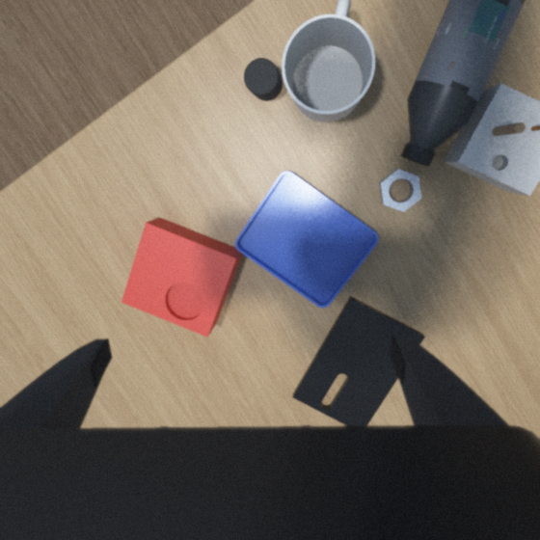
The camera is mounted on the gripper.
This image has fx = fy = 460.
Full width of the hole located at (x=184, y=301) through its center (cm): 4.4
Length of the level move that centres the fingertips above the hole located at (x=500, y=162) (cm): 19.9
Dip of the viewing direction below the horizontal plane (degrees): 75
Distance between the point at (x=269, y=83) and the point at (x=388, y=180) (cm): 15.3
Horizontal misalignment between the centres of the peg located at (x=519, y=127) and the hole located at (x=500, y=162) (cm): 2.8
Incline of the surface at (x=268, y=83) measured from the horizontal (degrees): 1
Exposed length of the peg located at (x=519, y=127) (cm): 5.1
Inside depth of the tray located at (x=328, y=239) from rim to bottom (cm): 1.3
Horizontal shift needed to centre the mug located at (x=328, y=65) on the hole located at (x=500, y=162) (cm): 17.9
